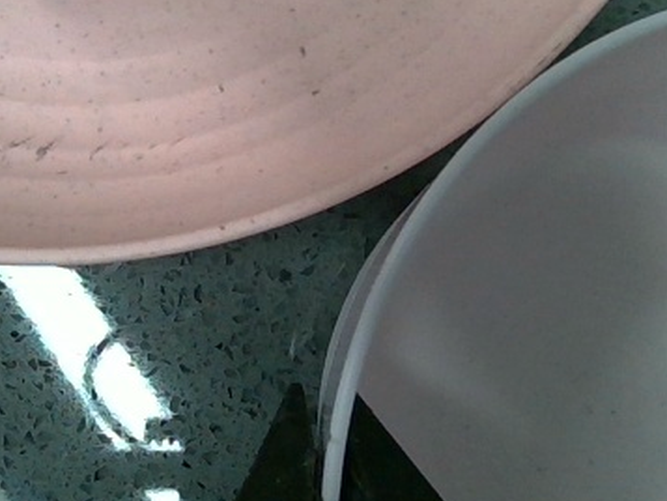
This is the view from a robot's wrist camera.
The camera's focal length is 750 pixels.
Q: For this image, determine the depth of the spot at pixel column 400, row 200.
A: 147 mm
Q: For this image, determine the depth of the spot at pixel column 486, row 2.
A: 136 mm
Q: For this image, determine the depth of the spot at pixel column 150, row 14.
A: 140 mm
